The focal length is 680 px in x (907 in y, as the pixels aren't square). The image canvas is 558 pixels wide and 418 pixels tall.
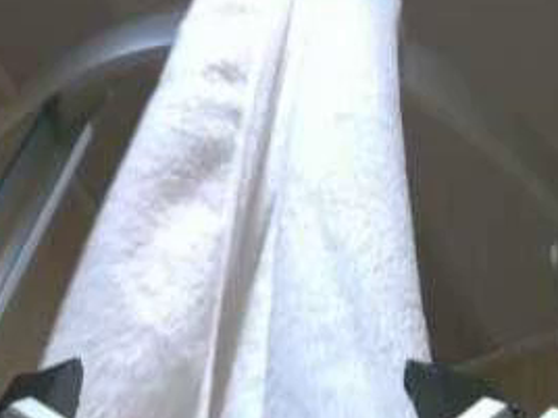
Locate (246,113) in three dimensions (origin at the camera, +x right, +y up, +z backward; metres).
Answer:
(-0.022, 0.048, -0.453)

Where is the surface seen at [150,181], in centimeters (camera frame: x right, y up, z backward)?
(-7.3, 1.2, -38.0)

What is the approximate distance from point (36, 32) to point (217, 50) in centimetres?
79.1

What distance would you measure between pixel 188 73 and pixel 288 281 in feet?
0.54

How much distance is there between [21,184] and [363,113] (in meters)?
0.39

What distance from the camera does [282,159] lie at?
436 millimetres

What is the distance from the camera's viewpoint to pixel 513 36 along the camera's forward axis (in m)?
1.05

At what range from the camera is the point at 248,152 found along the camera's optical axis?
428 mm

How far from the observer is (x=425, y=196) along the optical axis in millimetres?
1172

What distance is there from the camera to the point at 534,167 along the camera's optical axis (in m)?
0.70

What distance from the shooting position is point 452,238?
122.4 cm

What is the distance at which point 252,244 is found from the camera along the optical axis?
1.272ft

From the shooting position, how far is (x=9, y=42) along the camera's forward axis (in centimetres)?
119.1

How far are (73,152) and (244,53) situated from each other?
0.29 metres

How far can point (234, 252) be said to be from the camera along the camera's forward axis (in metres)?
0.37

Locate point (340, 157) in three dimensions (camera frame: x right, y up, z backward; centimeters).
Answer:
(3.6, 2.5, -42.2)
